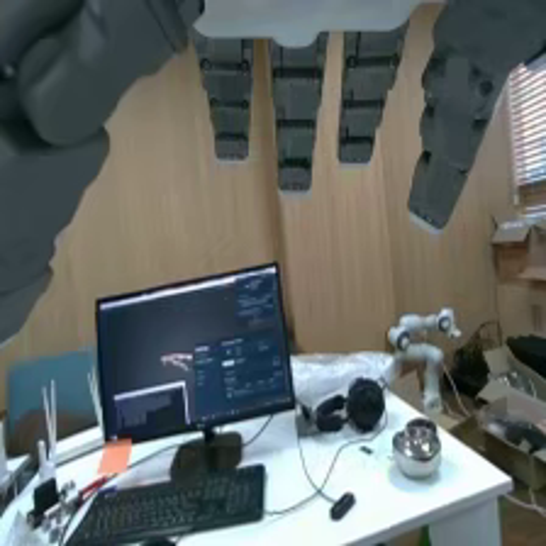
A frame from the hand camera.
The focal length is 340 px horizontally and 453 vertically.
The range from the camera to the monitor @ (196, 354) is 96.5 cm.
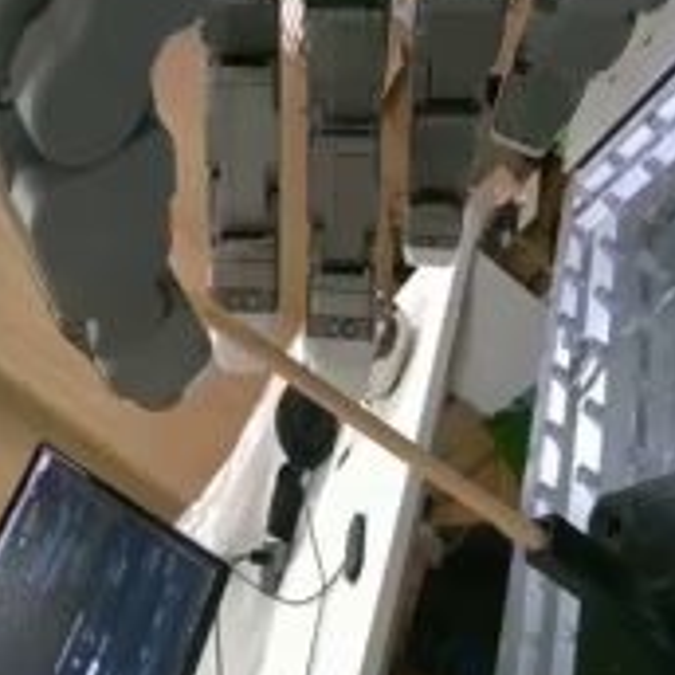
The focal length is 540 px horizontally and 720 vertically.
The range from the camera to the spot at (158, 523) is 79.7 cm.
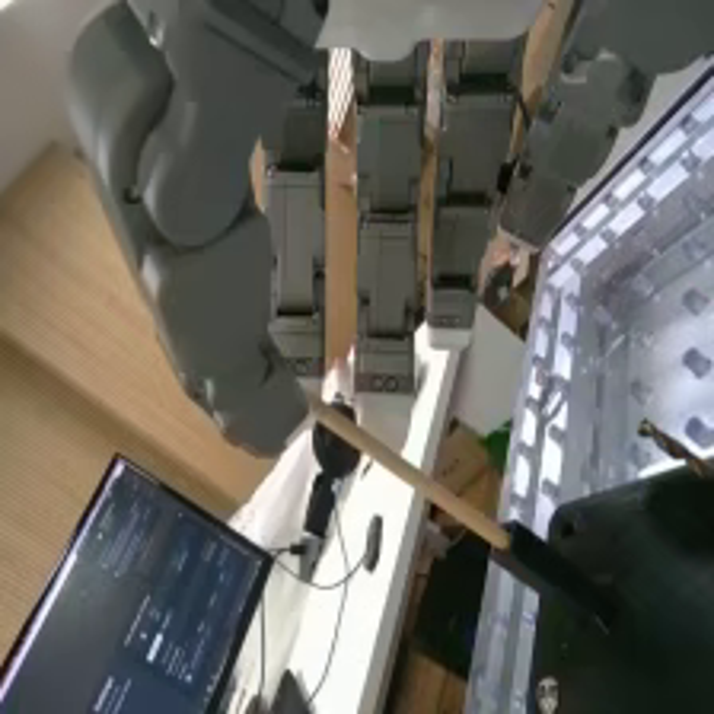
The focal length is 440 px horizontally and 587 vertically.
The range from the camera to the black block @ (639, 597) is 14.5 cm.
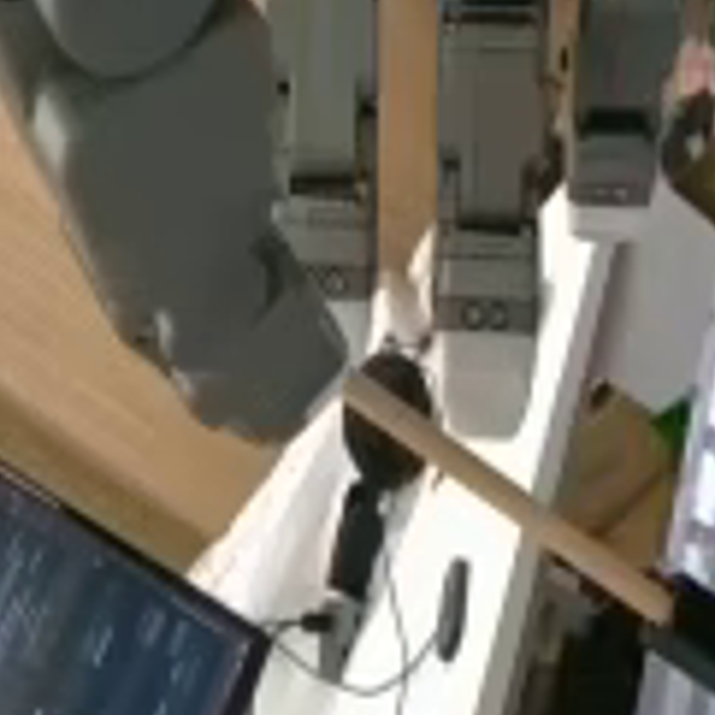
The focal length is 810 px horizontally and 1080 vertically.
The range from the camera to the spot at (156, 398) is 240.5 cm.
